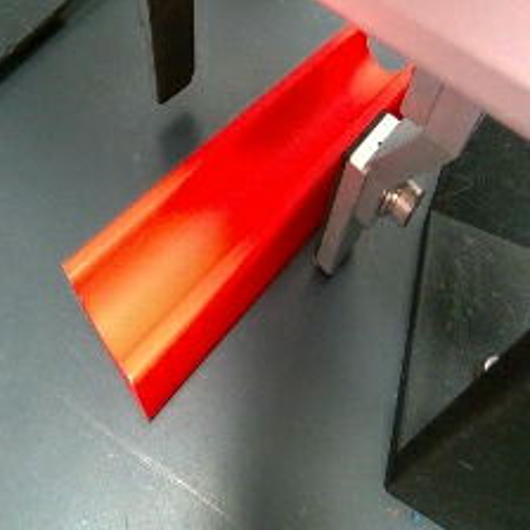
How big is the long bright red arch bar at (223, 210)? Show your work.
Actual size: about 14.7 cm
Endpoints: (104, 345), (367, 49)
Size in pixels = sqrt((367 - 104)^2 + (345 - 49)^2) = 396 px
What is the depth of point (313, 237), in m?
0.141
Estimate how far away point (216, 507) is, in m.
0.100
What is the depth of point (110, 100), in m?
0.182
